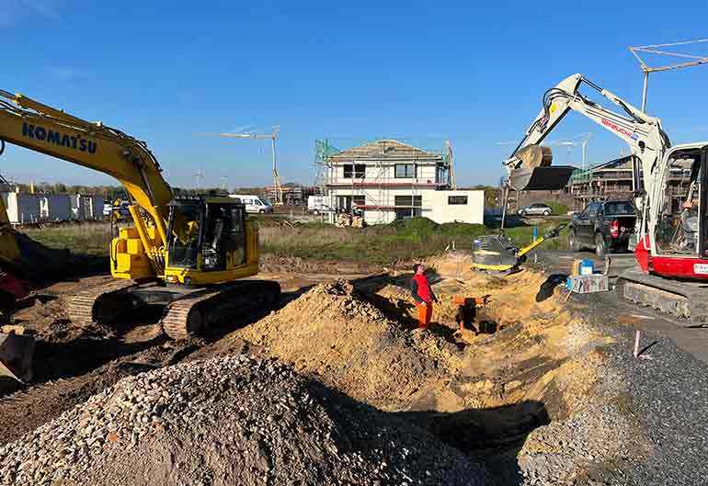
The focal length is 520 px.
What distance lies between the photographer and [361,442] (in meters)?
4.30

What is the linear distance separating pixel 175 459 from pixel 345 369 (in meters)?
5.60

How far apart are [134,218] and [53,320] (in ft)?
11.2

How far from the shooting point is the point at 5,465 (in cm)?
395

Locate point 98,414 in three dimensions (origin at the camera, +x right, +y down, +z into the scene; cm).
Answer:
(-205, 138, 420)

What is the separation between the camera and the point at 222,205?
37.0ft

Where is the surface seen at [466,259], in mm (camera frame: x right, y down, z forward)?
(4029, 592, 18672)

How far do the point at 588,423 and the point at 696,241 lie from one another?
519 cm

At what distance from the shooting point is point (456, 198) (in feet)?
116

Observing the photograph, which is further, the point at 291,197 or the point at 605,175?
the point at 291,197

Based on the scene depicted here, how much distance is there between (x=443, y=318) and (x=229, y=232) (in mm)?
5397

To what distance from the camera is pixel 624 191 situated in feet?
115

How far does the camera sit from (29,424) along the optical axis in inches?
252

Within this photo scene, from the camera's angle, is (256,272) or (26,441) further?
(256,272)

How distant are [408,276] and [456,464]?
13.5 metres

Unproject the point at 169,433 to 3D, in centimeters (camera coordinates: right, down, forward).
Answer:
(-134, 138, 378)

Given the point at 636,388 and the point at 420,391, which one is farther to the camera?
the point at 420,391

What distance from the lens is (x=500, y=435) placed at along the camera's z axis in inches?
246

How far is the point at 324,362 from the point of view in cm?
936

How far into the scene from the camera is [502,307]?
1252 centimetres

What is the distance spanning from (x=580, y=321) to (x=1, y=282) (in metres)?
9.83

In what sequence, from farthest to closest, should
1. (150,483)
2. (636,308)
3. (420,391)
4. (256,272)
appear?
(256,272) → (636,308) → (420,391) → (150,483)

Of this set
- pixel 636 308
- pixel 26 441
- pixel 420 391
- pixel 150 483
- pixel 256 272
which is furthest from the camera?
pixel 256 272
